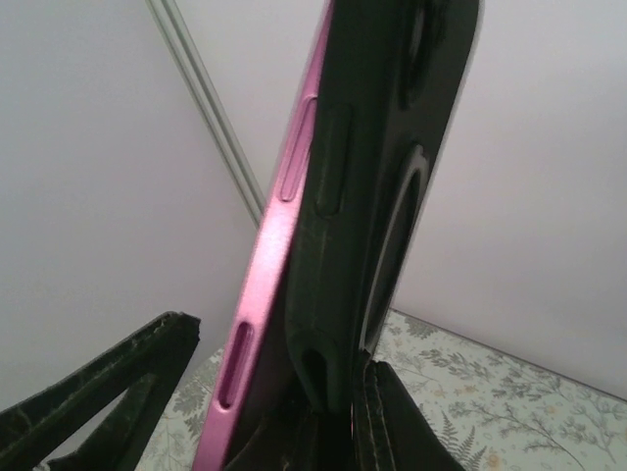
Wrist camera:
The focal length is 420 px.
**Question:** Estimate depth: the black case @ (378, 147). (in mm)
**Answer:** roughly 63 millimeters

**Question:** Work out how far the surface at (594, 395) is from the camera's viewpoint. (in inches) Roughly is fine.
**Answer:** roughly 19 inches

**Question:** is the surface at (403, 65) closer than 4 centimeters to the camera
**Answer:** nope

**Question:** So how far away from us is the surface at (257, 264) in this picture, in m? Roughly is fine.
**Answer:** roughly 0.08 meters

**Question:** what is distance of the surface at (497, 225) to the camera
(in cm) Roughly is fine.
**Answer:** roughly 46 centimeters

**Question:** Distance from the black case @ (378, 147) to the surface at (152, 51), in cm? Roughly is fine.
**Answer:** roughly 69 centimeters

